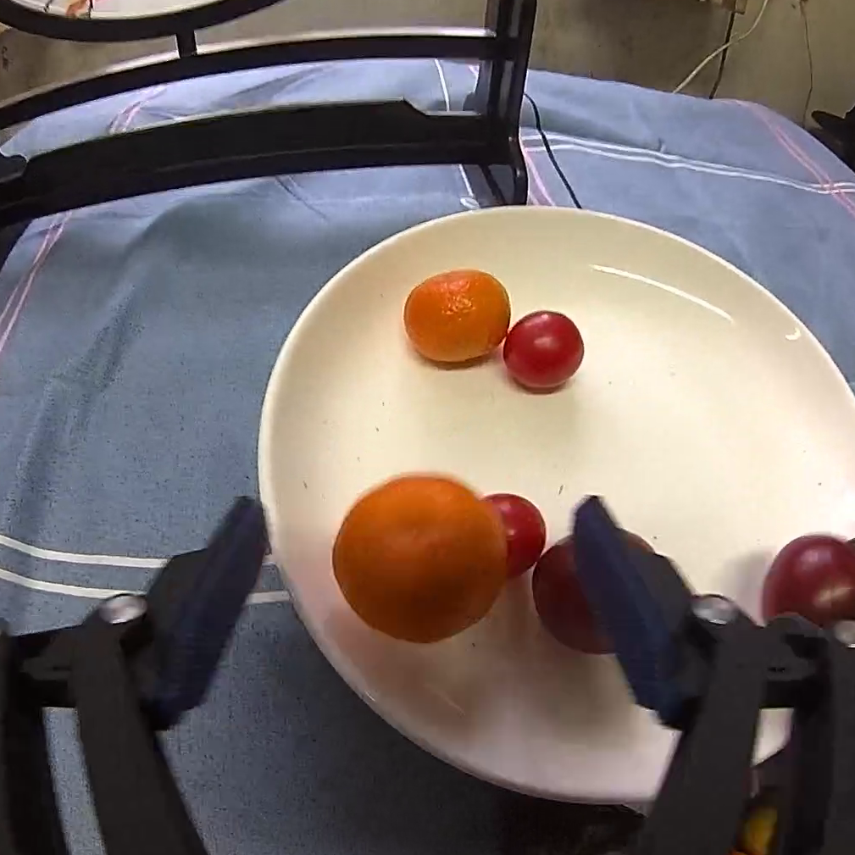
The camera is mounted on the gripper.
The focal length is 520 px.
If a spotlight crossed the photo starting at the right edge, would it light the white oval plate at (723, 437) after or before lighting the centre?

before

Pulling a blind down over this picture from the top, which disappears first: the orange fruit at (417, 559) or the small red tomato at (544, 346)?

the small red tomato

